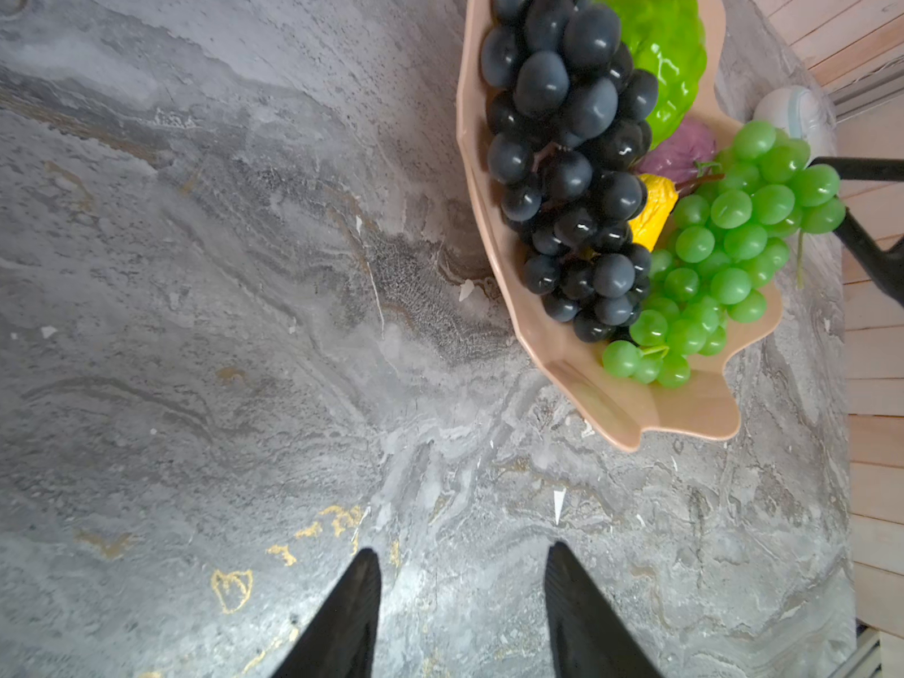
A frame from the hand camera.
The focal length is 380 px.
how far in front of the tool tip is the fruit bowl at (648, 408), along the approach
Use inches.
4.2 in
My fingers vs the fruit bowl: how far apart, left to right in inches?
4.0 in right
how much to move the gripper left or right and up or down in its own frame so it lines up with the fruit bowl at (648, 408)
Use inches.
4.0 in right, 1.2 in down
